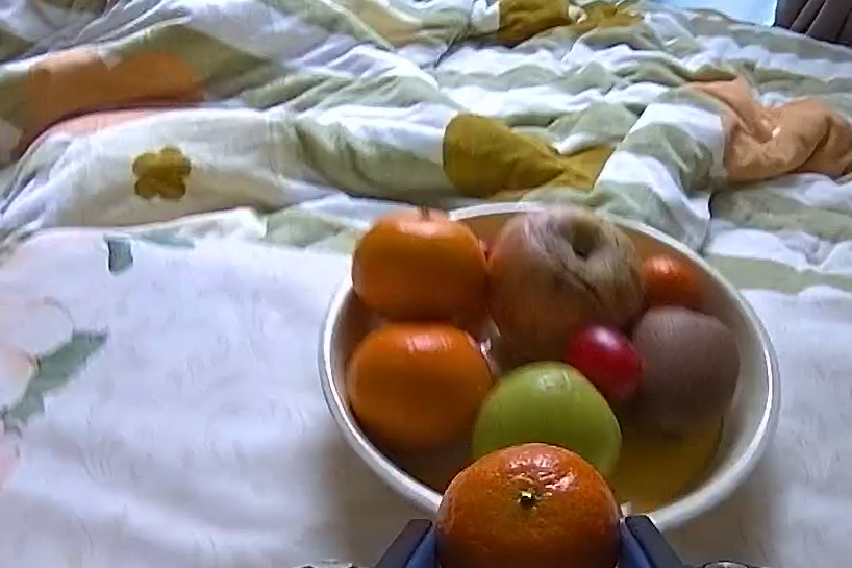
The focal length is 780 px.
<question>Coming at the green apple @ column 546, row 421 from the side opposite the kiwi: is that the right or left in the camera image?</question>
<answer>left</answer>
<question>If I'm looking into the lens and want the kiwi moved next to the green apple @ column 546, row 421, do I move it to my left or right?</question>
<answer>right</answer>
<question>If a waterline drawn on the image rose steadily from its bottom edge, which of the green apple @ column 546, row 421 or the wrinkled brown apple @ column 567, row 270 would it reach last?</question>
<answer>the wrinkled brown apple</answer>
